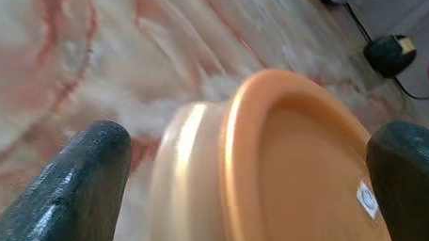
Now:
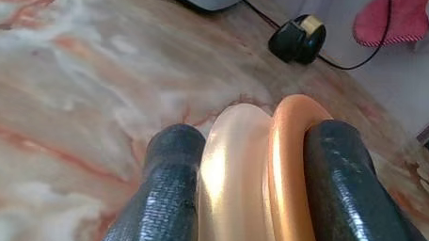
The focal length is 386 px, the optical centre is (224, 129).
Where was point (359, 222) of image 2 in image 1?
on the gripper
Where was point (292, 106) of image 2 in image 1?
moved
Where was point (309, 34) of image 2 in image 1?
[402, 53]
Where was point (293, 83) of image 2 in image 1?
[377, 87]
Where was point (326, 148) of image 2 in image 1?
on the gripper
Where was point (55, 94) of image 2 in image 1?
[250, 15]
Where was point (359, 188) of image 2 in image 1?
on the gripper
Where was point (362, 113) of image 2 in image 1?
hidden
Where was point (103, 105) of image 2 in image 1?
[275, 38]
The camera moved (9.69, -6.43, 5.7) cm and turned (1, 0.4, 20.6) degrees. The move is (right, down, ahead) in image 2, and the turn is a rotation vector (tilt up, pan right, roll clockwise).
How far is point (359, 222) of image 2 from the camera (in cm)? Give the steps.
Match in image 1: it moves with the camera, so can't triangulate
Depth ≈ 6.4 cm
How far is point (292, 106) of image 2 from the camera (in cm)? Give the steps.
Match in image 1: it moved, so can't triangulate
Depth ≈ 9.9 cm
